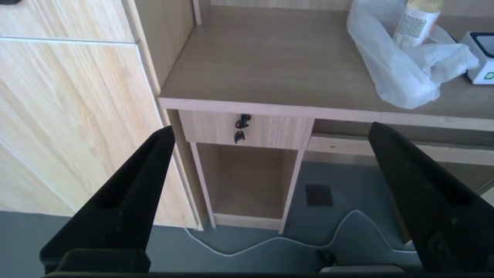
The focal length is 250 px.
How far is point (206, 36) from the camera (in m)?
0.66
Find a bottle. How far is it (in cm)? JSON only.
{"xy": [414, 18], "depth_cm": 51.2}
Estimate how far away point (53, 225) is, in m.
1.05
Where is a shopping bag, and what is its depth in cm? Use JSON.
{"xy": [394, 71], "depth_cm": 47.7}
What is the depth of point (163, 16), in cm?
49.2
